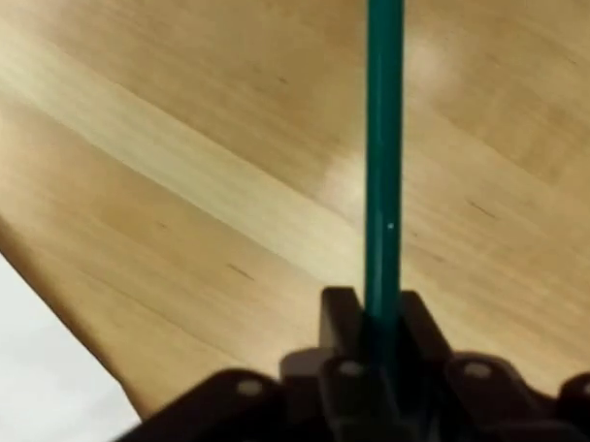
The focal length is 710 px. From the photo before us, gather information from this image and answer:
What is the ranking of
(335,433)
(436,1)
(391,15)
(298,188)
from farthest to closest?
(298,188), (436,1), (391,15), (335,433)

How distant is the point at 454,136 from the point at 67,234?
0.524ft

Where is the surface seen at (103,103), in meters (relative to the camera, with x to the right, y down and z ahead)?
(-0.075, -0.046, 0.275)

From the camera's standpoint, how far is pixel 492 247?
287mm

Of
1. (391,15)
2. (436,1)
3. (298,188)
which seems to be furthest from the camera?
(298,188)

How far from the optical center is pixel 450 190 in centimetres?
28.1

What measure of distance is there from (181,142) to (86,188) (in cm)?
4.4

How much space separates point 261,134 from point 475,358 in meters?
0.163

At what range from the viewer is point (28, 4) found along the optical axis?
0.872 feet

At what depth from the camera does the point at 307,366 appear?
0.450 ft

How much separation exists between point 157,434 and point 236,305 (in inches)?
7.66

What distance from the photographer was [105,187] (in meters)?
0.285

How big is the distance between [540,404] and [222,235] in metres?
0.183

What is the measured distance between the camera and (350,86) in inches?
10.66

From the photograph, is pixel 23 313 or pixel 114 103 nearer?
pixel 114 103

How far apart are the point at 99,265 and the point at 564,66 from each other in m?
0.195

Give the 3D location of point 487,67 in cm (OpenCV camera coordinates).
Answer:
(6.9, -5.6, 26.7)

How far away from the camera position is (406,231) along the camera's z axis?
286 mm

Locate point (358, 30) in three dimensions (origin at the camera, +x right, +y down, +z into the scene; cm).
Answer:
(2.3, -6.9, 26.5)

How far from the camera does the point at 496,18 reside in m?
0.263

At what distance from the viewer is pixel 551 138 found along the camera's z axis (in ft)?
0.899

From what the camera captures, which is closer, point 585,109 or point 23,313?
point 585,109
